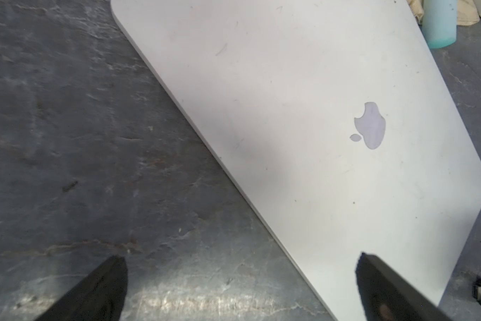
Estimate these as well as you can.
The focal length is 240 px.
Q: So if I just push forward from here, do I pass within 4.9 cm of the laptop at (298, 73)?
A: no
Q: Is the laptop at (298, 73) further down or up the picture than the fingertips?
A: up
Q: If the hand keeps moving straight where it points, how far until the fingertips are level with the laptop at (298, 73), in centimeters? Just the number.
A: 9.6
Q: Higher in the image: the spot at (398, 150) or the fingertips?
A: the spot at (398, 150)
